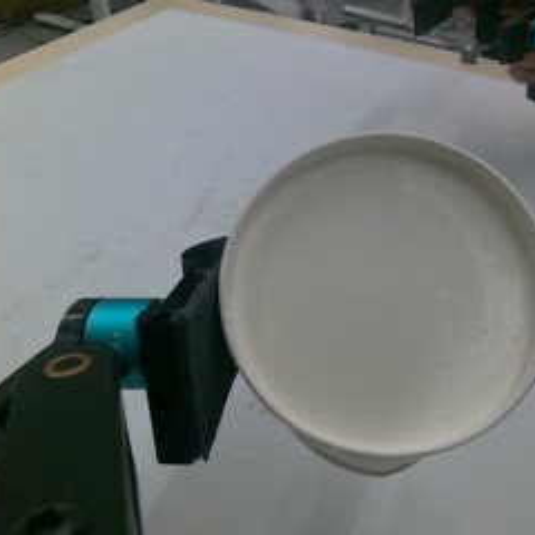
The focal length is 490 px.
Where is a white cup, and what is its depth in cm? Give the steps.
Pixel: (386, 284)
Edges: (273, 411), (503, 181)
Span in pixels = √((503 − 273)² + (411 − 181)²) = 325 px
Physical span ≈ 5.4 cm
Depth = focal length × physical span / span in pixels = 490 × 5.4 / 325 = 8.1 cm
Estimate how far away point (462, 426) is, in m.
0.076
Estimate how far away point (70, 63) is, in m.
0.467
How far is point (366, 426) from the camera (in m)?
0.077
